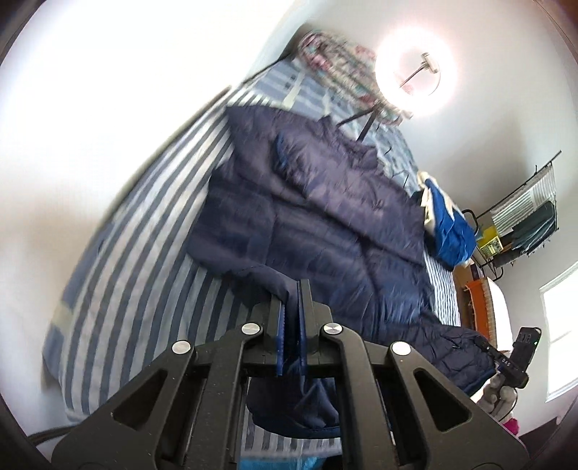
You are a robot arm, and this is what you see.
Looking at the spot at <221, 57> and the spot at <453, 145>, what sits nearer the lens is the spot at <221, 57>.
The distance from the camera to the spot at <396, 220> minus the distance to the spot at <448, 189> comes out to -1274 mm.
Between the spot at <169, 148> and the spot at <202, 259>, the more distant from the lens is the spot at <169, 148>.
